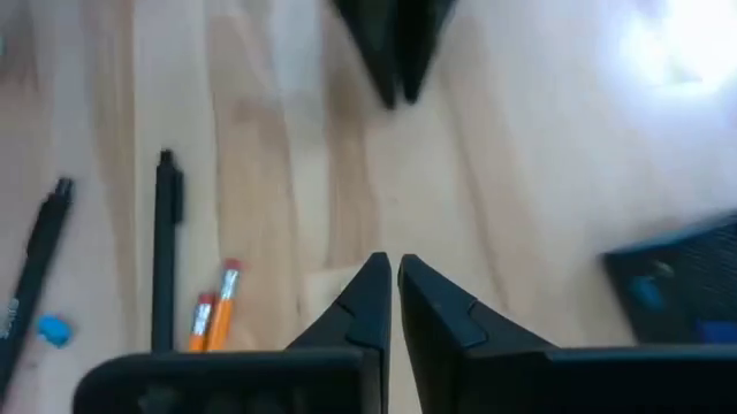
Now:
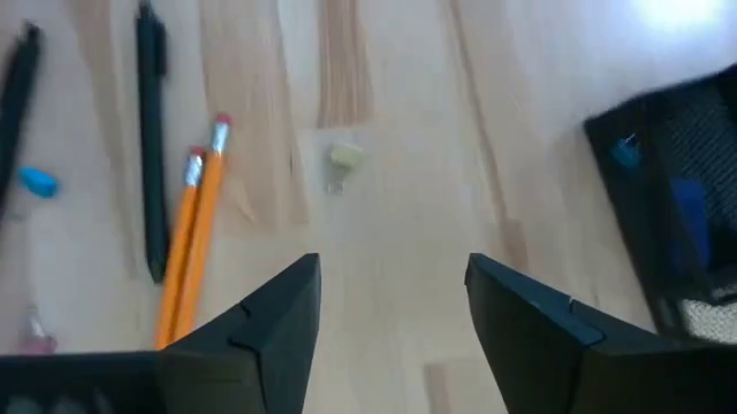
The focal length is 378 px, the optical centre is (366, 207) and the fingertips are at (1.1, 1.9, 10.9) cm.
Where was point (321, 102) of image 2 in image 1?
[330, 244]
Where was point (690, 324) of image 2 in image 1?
out of view
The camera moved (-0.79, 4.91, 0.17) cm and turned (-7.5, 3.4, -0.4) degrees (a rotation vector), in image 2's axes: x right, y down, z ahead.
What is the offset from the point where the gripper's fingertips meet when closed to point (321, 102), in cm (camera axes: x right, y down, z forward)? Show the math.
Match in image 1: (330, 244)
Lens distortion: small
Corrected for the turn = (330, 244) rotated by (7.5, -3.4, 0.4) degrees = (307, 194)
Disparity in y = 194 - 102 = 92 px
Pixels from centre = 194 - 207 = -13 px
Depth = (focal length · move down - pixels from centre · move ahead) / disparity = (378 · 4.91 - (-13) · 0.17) / 92 = (1855.98 - (-2.21)) / 92 = 1858.19 / 92 = 20.2 cm
Right of the camera = (x - centre x) · depth / focal length = (321 - 366) · 20.2 / 378 = -2.4 cm
Down from the camera = (y - centre y) · depth / focal length = (102 - 207) · 20.2 / 378 = -5.6 cm
Offset = (right, down, depth) - fingertips = (-2.4, -5.6, 20.2) - (1.1, 1.9, 10.9) = (-3.5, -7.5, 9.3) cm
Is that point where the fingertips would close? no
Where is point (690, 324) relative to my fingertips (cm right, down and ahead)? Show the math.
Match in image 1: out of view, so can't triangulate
Depth by eye ≈ 20.1 cm
Right of the camera ≈ 17.5 cm
Down from the camera ≈ 6.3 cm
Offset = (right, down, depth) - fingertips = (17.5, 6.3, 20.1) - (1.1, 1.9, 10.9) = (16.4, 4.4, 9.2) cm
Is that point where the fingertips would close? no
